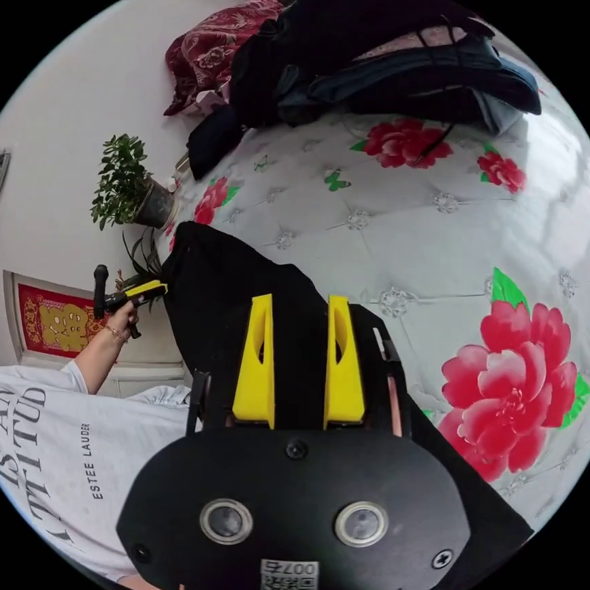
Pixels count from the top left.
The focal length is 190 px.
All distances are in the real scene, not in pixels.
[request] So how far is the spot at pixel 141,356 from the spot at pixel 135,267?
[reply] about 1396 millimetres
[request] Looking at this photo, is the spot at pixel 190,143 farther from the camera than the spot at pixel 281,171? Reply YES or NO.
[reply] YES
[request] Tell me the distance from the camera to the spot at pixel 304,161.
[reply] about 351 millimetres
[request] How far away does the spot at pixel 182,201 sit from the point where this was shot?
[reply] about 769 millimetres
